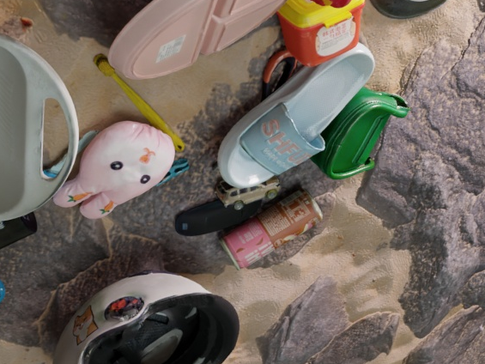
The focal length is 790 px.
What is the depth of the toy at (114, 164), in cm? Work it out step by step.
Edges: (149, 124), (87, 218)
Real span ≈ 13.9 cm
Span in pixels = √((149 − 87)² + (218 − 124)²) = 113 px
Distance = focal length × real span ÷ span in pixels = 790 × 13.9 ÷ 113 = 97.2 cm
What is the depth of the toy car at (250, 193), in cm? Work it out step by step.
Edges: (214, 193), (278, 191)
Real span ≈ 8.8 cm
Span in pixels = √((278 − 214)² + (193 − 191)²) = 64 px
Distance = focal length × real span ÷ span in pixels = 790 × 8.8 ÷ 64 = 108.6 cm
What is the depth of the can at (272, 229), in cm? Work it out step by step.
Edges: (228, 255), (316, 202)
Real span ≈ 15.0 cm
Span in pixels = √((316 − 228)² + (255 − 202)²) = 103 px
Distance = focal length × real span ÷ span in pixels = 790 × 15.0 ÷ 103 = 115.0 cm
